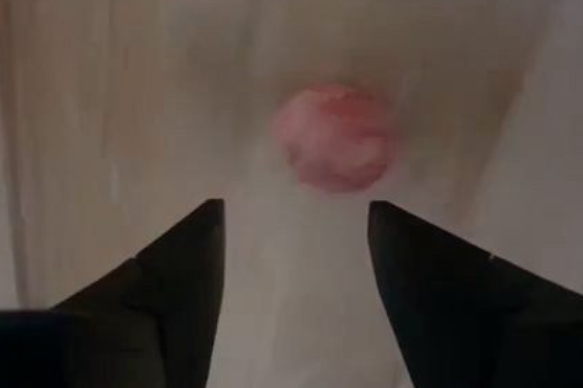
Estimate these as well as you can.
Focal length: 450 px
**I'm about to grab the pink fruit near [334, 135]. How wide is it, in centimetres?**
3.2 centimetres

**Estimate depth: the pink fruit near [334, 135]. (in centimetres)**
11.4 centimetres

